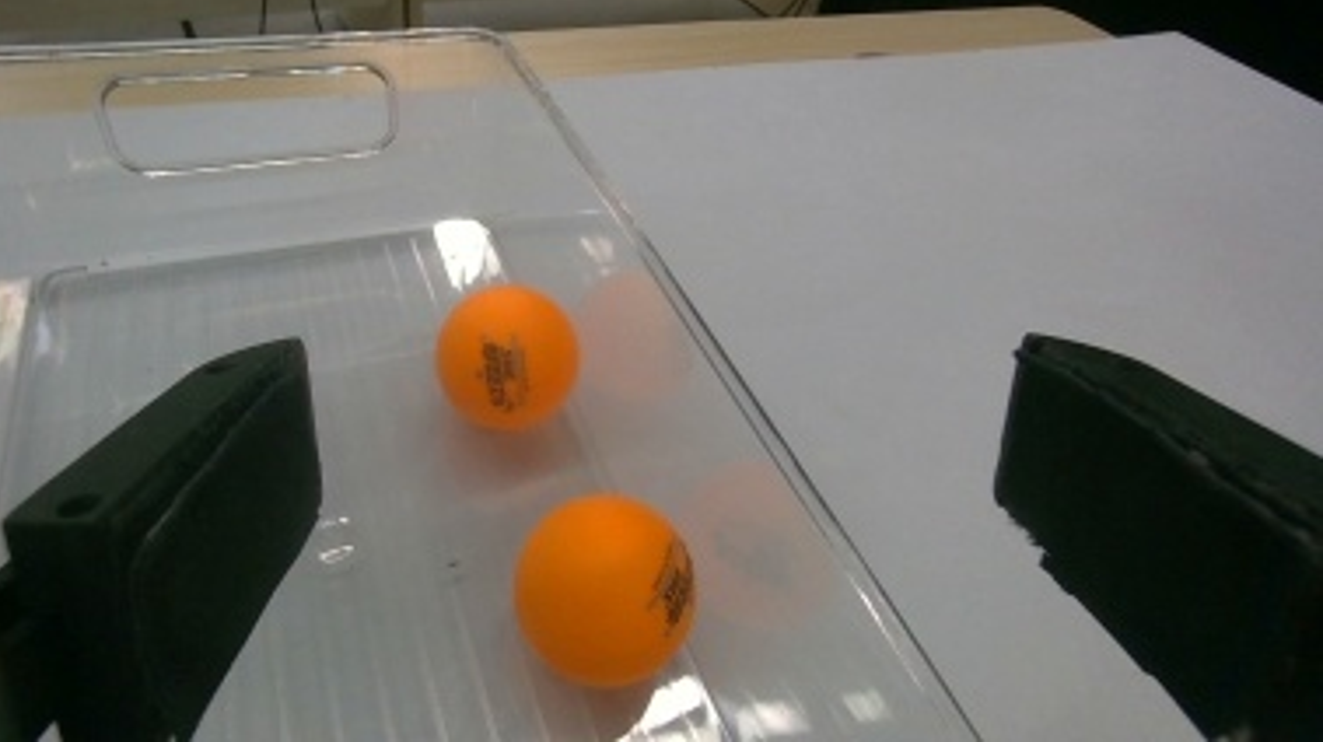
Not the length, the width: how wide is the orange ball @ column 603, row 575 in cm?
3.8 centimetres
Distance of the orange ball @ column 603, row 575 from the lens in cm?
15.3 centimetres
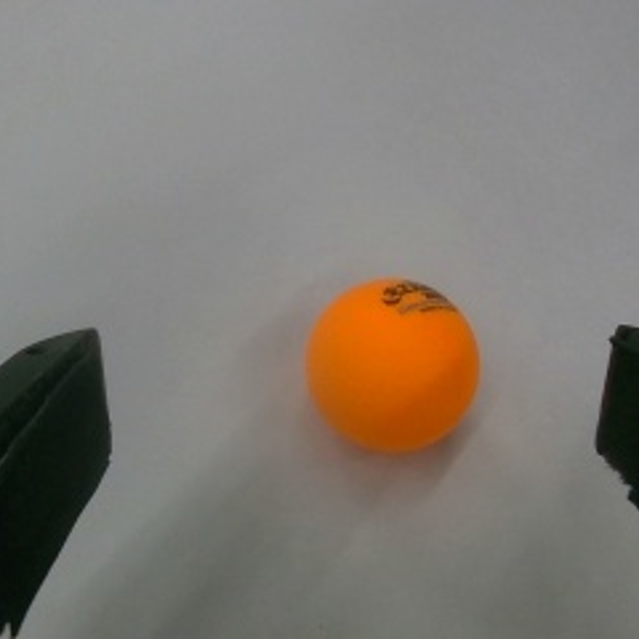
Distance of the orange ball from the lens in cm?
11.9 centimetres
